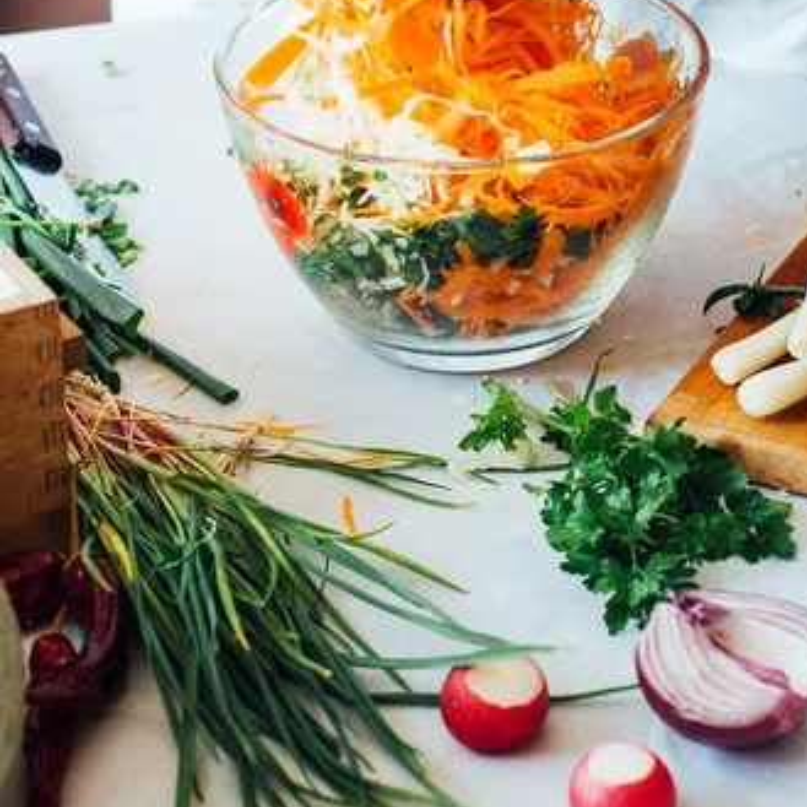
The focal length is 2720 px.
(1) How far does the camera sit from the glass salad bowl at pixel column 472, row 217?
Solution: ~119.9 cm
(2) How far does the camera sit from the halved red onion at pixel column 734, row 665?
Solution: ~105.4 cm
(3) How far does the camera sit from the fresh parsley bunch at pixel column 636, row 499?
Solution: ~113.2 cm
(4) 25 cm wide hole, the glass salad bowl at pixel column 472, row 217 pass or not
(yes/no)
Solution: Yes
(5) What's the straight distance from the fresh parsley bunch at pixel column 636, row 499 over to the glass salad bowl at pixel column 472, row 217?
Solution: ~15.0 cm
